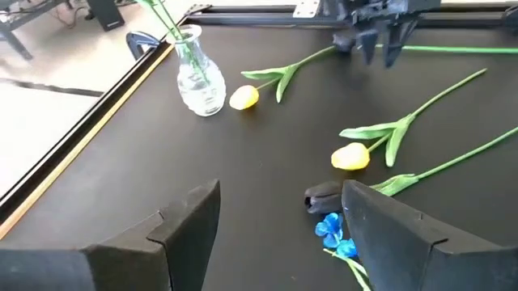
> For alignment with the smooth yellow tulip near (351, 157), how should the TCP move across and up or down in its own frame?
right: 9.8 cm, down: 6.2 cm
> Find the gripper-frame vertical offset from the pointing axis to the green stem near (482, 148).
down: 5.6 cm
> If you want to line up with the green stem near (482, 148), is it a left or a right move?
right
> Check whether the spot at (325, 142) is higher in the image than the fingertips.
yes
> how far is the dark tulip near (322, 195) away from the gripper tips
around 18.6 cm
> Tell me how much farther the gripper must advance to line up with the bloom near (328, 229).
around 13.7 cm
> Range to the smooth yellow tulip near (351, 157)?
around 31.4 cm
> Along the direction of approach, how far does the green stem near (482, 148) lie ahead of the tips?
around 21.0 cm
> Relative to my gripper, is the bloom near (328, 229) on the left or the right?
right
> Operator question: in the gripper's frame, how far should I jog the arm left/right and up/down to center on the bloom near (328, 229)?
right: 6.1 cm, down: 12.2 cm
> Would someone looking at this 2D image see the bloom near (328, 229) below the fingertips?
yes
